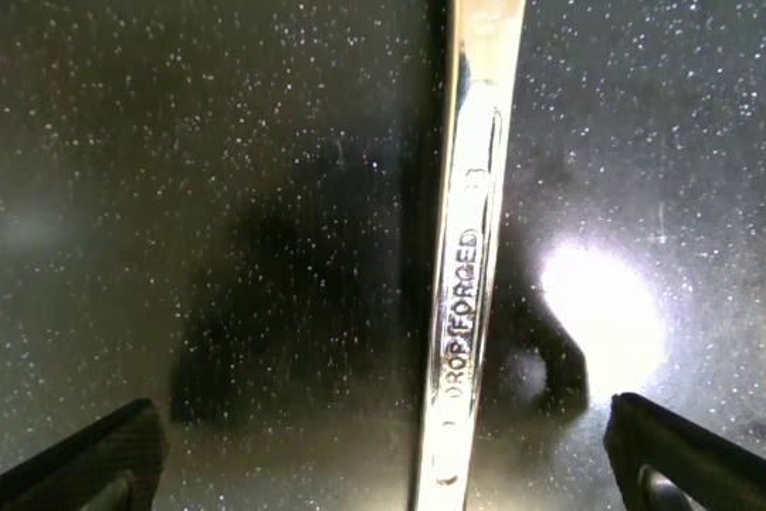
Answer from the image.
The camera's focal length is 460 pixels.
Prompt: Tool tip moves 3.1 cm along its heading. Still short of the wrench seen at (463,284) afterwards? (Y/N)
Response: N

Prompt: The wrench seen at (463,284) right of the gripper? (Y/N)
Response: Y

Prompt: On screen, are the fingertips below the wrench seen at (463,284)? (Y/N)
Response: Y

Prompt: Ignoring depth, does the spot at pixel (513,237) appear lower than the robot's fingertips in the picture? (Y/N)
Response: N

